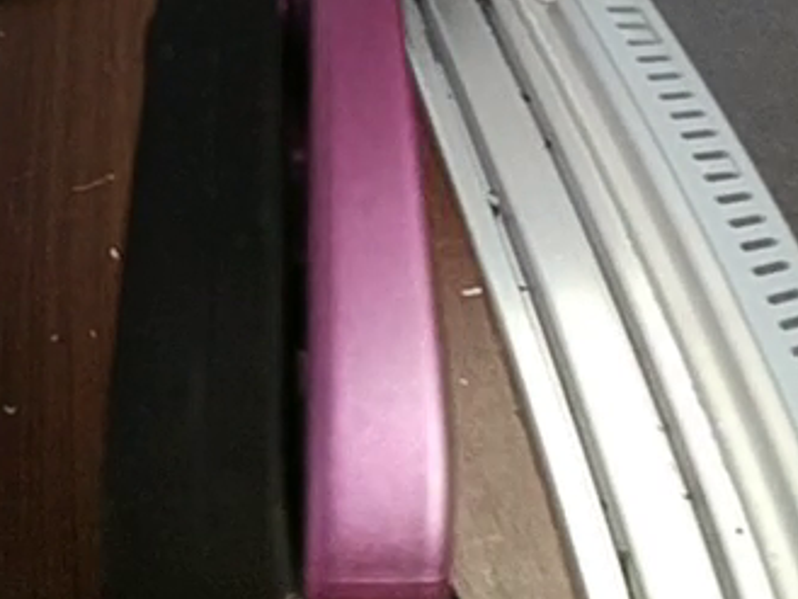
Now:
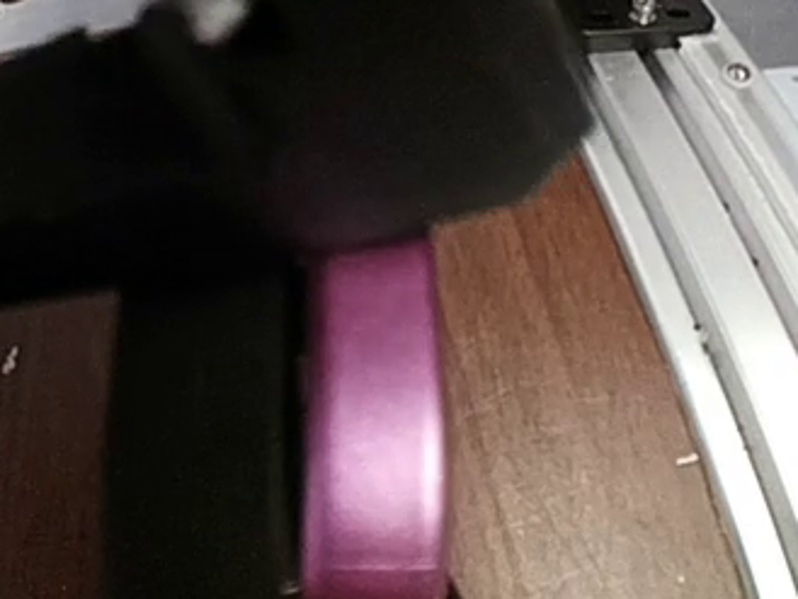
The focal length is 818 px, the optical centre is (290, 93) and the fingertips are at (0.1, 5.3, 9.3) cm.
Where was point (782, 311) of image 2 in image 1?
[569, 188]
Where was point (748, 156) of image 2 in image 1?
[546, 57]
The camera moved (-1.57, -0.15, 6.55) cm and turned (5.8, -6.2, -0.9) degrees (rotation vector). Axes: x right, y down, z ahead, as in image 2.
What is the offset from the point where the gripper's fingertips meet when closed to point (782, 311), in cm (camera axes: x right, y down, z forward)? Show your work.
In image 1: (569, 188)
Lens distortion: too large to triangulate
Depth: about 20.9 cm
Right of the camera: about 14.7 cm
Down from the camera: about 6.5 cm
Offset = (right, down, depth) - fingertips = (14.7, 6.5, 20.9) - (0.1, 5.3, 9.3) = (14.6, 1.2, 11.6) cm
Is that point where the fingertips would close? no
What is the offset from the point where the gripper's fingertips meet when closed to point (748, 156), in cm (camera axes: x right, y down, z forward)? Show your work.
In image 1: (546, 57)
Lens distortion: too large to triangulate
Depth: about 25.6 cm
Right of the camera: about 16.0 cm
Down from the camera: about 2.2 cm
Offset = (right, down, depth) - fingertips = (16.0, 2.2, 25.6) - (0.1, 5.3, 9.3) = (15.9, -3.1, 16.3) cm
Is that point where the fingertips would close? no
